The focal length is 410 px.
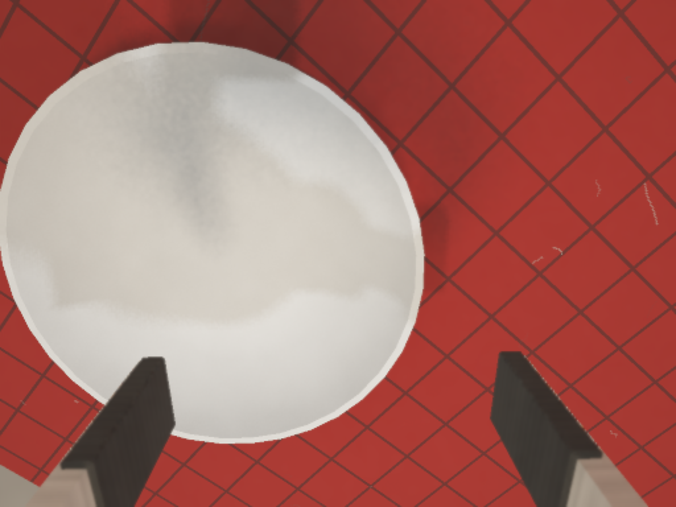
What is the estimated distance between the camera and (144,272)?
0.191 m

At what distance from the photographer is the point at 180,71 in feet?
0.470

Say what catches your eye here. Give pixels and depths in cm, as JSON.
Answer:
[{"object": "bowl", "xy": [213, 239], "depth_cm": 18.5}]

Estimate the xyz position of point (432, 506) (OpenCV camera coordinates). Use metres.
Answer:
(0.055, 0.148, 0.240)

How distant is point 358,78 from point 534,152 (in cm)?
8.0

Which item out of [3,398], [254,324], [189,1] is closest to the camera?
[189,1]

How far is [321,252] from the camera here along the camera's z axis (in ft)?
0.610

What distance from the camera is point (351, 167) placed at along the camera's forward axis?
0.159m

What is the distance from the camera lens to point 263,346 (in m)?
0.200

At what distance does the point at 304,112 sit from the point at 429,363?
136 mm

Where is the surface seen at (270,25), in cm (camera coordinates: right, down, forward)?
(-2.7, -8.9, 16.0)

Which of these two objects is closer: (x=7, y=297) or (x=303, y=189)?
(x=303, y=189)

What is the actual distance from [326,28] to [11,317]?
205 millimetres

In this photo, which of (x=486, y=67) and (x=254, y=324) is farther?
(x=254, y=324)

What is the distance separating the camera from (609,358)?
20.5cm

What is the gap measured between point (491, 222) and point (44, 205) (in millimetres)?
187

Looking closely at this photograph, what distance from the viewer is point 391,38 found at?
0.527 ft

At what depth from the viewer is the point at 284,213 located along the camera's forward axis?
0.180m
